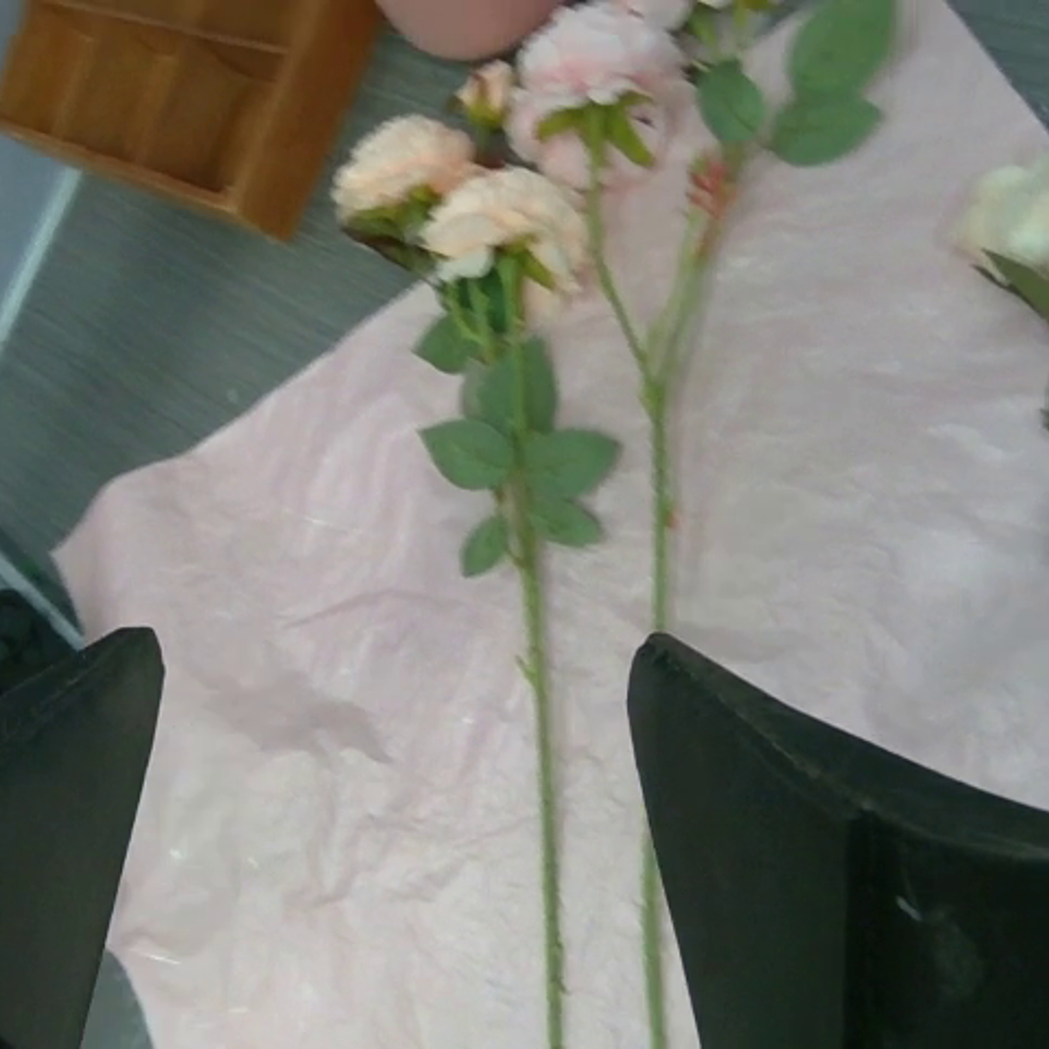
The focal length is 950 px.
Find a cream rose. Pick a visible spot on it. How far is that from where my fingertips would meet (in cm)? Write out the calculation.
Where the fingertips would meet: pixel (386, 651), depth ~ 14.9 cm
Cream rose: pixel (414, 154), depth ~ 43.2 cm
Ahead = object depth - fingertip depth = 43.2 - 14.9 = 28.3 cm
Right of the fingertips ~ 0.7 cm
Down from the fingertips ~ -19.3 cm
Total distance = sqrt(ahead**2 + right**2 + down**2) = sqrt(28.3**2 + 0.7**2 + (-19.3)**2) = 34.3 cm
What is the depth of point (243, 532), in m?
0.526
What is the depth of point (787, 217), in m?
0.396
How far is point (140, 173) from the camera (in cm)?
54.2
